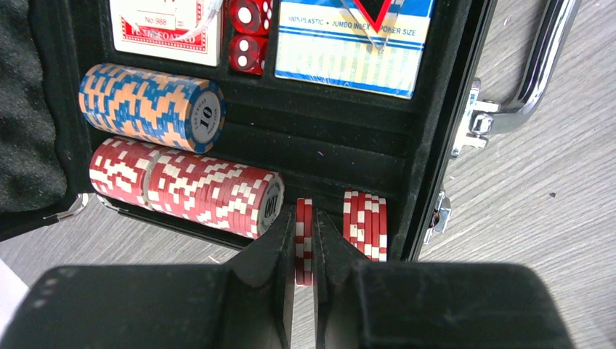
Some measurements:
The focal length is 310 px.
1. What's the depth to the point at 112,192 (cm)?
18.5 cm
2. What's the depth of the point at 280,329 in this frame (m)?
0.084 m
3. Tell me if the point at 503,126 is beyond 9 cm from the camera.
yes
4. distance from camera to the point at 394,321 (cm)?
3.1 cm
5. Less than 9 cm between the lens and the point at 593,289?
no
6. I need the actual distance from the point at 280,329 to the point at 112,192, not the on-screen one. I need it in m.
0.152 m
